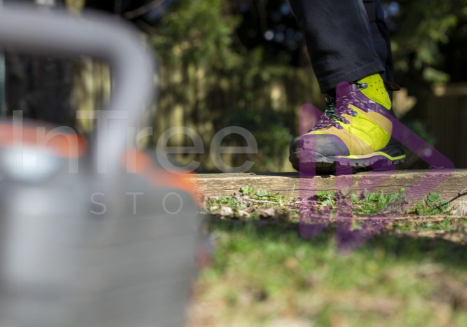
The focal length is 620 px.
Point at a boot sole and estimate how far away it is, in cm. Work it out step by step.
Location: (346, 160)
Opposite edges: (291, 162), (404, 158)
Apparent span = √((404 − 291)² + (162 − 158)²) = 113 px
Physical span ≈ 26.7 cm
Depth = focal length × physical span / apparent span = 620 × 26.7 / 113 = 146.5 cm
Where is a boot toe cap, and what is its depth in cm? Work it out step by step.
Location: (319, 145)
Opposite edges: (291, 143), (346, 146)
Apparent span = √((346 − 291)² + (146 − 143)²) = 55 px
Physical span ≈ 12.9 cm
Depth = focal length × physical span / apparent span = 620 × 12.9 / 55 = 145.4 cm
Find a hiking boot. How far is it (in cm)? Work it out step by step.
Location: (351, 130)
Opposite edges: (297, 169), (397, 89)
Apparent span = √((397 − 297)² + (169 − 89)²) = 128 px
Physical span ≈ 30.9 cm
Depth = focal length × physical span / apparent span = 620 × 30.9 / 128 = 149.7 cm
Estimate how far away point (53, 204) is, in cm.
80.7
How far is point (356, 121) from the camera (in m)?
1.50
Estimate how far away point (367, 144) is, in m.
1.48
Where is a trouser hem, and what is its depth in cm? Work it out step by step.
Location: (351, 76)
Opposite edges: (320, 87), (380, 65)
Apparent span = √((380 − 320)² + (87 − 65)²) = 64 px
Physical span ≈ 15.3 cm
Depth = focal length × physical span / apparent span = 620 × 15.3 / 64 = 148.2 cm
